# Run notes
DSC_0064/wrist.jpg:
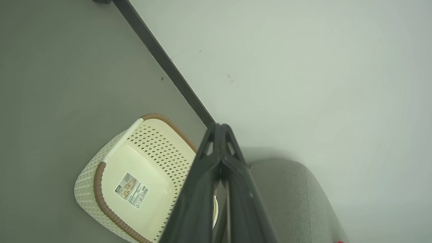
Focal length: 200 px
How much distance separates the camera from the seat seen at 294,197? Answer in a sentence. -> The seat seen at 294,197 is at a depth of 65.2 cm.
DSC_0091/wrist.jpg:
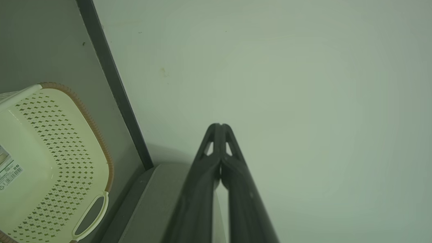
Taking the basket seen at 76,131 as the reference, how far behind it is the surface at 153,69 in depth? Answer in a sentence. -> The difference in camera distance, the surface at 153,69 minus the basket seen at 76,131, is 23.1 cm.
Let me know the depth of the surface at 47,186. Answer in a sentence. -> The camera's distance to the surface at 47,186 comes out to 46.4 cm.
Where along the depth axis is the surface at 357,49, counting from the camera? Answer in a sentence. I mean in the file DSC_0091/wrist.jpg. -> The surface at 357,49 lies at roughly 50.4 cm from the camera.
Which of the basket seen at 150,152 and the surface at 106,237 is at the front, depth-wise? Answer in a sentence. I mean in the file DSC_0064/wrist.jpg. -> Of the basket seen at 150,152 and the surface at 106,237, the one in front from the camera's view is the surface at 106,237.
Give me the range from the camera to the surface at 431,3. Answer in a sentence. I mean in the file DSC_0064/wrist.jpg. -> The camera depth at the surface at 431,3 is 42.3 cm.
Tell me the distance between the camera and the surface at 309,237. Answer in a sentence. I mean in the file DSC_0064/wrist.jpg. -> Looking through the camera, the surface at 309,237 is about 55.0 cm away.
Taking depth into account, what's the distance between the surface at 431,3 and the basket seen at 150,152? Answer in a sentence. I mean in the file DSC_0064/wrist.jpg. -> A string stretched from the surface at 431,3 to the basket seen at 150,152 would measure 77.6 cm.
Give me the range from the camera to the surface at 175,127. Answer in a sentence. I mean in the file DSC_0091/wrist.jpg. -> The distance between the lens and the surface at 175,127 is 74.3 cm.
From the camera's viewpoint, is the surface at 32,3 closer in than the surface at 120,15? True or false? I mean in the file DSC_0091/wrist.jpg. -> True
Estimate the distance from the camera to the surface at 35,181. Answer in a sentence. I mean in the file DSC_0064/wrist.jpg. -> Along the camera's viewing axis, the surface at 35,181 is 36.6 cm out.
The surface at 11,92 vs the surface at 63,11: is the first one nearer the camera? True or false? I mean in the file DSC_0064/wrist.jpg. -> True
